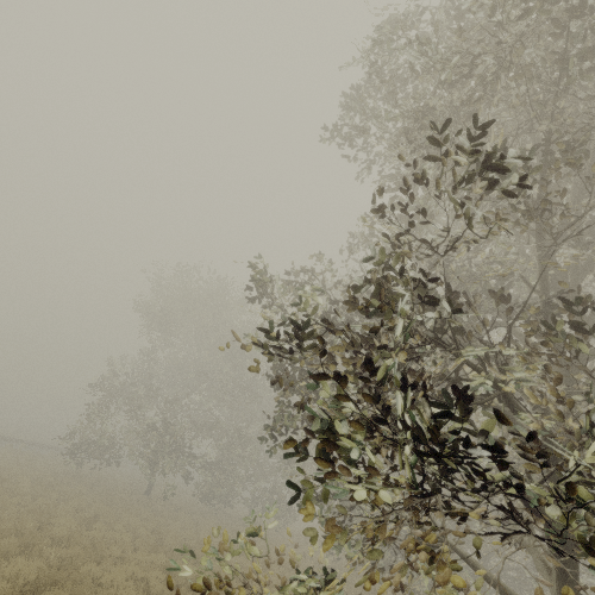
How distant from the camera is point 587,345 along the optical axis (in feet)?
13.7

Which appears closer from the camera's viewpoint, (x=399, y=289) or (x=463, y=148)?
(x=463, y=148)

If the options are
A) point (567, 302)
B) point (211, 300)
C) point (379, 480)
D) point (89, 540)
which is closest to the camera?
point (379, 480)

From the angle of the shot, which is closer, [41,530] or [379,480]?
[379,480]

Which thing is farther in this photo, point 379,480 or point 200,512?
point 200,512

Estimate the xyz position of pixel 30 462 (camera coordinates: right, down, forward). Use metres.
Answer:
(-17.35, 10.69, 23.10)

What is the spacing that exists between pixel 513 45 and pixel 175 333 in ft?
89.0

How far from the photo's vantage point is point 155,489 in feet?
101

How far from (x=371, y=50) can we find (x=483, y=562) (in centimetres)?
2062

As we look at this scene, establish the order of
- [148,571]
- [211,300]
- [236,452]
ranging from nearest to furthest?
[148,571]
[236,452]
[211,300]

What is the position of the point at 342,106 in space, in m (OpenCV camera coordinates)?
(1.05, -4.68, 9.59)

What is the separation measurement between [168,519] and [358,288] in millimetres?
21202

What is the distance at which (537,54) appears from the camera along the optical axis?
627 centimetres

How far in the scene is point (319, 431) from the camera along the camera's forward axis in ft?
10.9

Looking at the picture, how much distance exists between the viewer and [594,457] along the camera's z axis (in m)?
2.33

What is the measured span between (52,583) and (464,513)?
9.94 m

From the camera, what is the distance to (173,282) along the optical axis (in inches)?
1101

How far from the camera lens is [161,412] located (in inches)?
961

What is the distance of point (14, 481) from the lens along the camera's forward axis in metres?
17.4

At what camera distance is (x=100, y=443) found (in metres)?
22.8

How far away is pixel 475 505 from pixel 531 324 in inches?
85.0

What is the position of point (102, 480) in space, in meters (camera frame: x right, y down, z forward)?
(-14.40, 13.48, 26.66)
